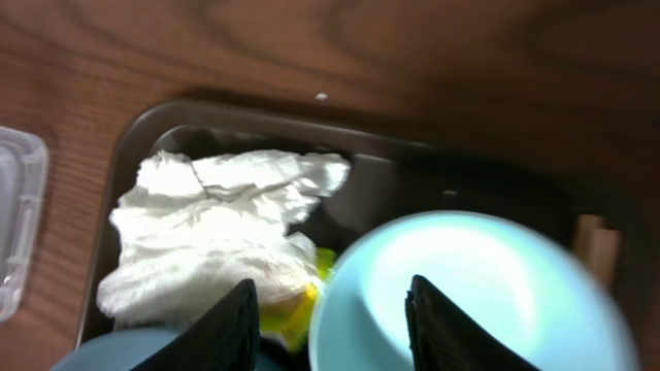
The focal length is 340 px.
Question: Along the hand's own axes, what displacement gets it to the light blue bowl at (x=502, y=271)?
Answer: right: 3.0 inches; down: 0.9 inches; forward: 1.8 inches

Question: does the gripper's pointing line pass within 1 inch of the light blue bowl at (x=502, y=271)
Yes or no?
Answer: no

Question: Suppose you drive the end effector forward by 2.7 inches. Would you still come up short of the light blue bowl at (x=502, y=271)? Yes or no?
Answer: no

